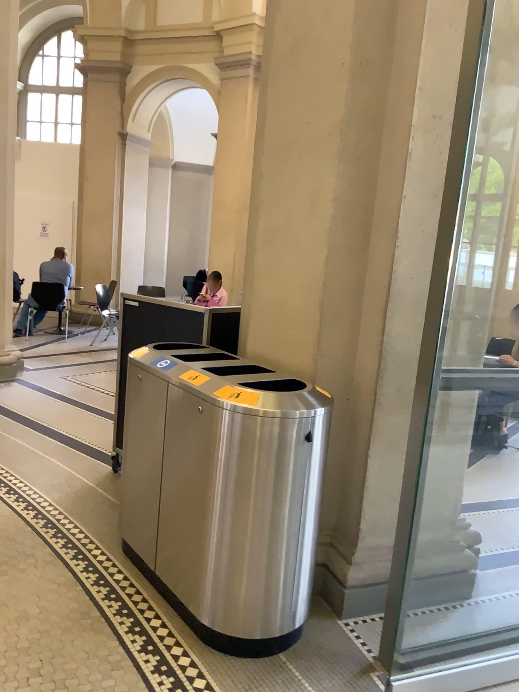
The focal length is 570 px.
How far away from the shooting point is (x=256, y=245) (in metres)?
2.84

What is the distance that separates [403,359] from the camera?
2.44m

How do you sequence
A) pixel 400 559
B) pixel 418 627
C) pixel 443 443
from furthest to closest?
pixel 443 443, pixel 418 627, pixel 400 559

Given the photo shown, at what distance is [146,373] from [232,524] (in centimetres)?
78

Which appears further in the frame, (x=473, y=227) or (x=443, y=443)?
(x=443, y=443)

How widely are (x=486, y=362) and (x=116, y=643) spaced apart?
6.05 feet

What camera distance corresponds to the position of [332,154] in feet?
7.95

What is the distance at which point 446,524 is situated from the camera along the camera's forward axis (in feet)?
8.98

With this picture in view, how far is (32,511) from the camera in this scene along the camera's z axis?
3154 millimetres

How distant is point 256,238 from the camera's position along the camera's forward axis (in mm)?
2838

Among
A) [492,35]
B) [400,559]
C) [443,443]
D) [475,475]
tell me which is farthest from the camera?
[475,475]

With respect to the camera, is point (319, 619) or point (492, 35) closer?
point (492, 35)

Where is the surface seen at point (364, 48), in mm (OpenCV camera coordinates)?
(423, -1198, 2332)

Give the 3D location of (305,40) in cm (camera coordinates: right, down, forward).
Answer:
(20, -133, 253)

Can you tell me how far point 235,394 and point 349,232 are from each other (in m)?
0.88

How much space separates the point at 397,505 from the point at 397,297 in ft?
2.86

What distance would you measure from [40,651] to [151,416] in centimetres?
97

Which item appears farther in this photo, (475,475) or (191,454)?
(475,475)

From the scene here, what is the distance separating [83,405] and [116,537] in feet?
7.29

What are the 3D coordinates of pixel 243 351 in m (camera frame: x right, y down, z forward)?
(-0.10, 0.04, 3.22)

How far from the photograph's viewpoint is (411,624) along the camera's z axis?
96.9 inches

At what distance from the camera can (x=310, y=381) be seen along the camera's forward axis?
8.43 ft

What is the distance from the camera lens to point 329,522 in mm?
2740
